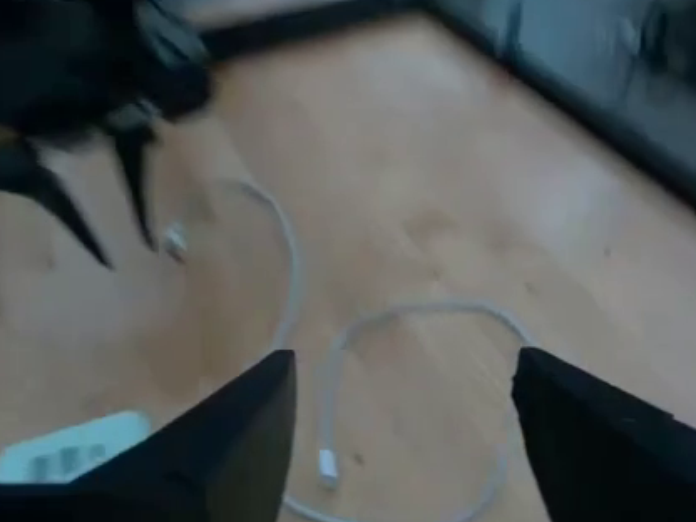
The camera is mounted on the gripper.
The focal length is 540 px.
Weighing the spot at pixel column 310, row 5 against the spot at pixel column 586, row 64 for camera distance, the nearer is the spot at pixel column 310, row 5.
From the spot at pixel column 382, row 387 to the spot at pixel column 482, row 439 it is 7 cm.
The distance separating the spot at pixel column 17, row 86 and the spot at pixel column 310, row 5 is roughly 46 cm.
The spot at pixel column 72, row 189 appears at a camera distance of 48 cm.
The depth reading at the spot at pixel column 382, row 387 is 34 cm.
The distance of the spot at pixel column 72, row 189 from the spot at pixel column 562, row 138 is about 44 cm.
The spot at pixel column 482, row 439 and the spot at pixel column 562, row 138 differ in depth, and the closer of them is the spot at pixel column 482, row 439.
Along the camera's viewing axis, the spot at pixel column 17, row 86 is 28 cm out.
